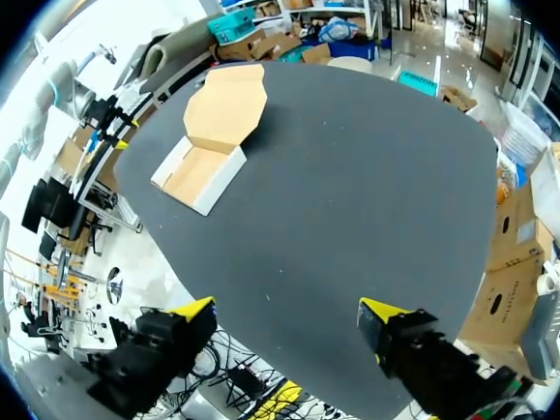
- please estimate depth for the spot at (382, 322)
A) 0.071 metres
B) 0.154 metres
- A
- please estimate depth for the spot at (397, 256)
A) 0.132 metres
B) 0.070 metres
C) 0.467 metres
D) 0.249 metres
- D
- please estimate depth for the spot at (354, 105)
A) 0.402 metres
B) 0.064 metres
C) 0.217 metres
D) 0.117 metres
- A
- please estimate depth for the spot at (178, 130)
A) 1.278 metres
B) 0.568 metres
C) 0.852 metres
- B
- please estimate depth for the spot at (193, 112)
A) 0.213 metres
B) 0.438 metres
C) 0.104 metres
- B
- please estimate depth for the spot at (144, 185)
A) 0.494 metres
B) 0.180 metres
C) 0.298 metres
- A
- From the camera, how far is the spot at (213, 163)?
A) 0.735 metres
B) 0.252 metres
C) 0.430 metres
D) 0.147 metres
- C
